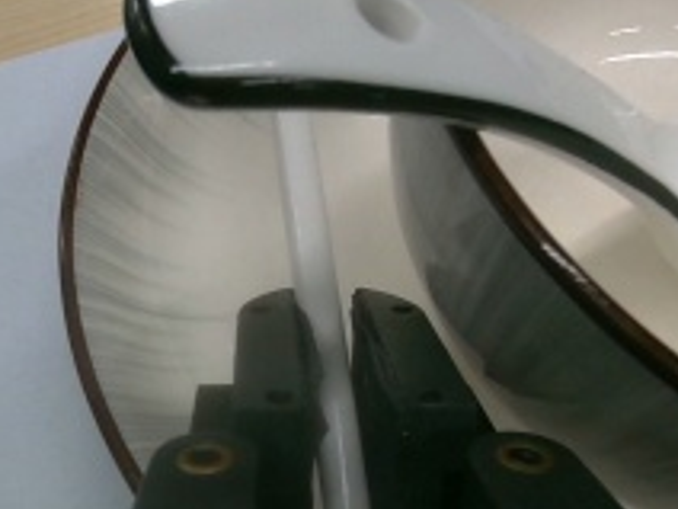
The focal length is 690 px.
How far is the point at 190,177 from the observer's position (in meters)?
0.14

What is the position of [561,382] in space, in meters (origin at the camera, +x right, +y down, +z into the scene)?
(0.022, 0.013, 0.073)

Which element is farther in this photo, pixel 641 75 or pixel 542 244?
pixel 641 75

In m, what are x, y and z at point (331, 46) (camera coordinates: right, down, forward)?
(-0.001, -0.016, 0.057)

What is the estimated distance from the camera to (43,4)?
0.21 meters

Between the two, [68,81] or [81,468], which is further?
[68,81]

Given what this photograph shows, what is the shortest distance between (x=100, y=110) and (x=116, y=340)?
0.144 feet

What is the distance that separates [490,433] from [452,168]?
0.03 meters

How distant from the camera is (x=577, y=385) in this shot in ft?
0.23

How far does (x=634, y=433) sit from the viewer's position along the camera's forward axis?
68 millimetres

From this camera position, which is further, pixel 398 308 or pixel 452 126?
pixel 398 308

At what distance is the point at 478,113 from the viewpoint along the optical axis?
6.4 centimetres

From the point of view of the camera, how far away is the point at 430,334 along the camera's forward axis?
0.283ft

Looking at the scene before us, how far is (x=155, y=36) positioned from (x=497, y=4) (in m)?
0.07

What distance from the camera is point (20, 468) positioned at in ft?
0.38

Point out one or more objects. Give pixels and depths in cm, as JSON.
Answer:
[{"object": "white chopstick", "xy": [318, 286], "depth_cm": 9.8}]

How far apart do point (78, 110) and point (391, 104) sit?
0.12 metres

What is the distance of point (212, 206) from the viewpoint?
137mm
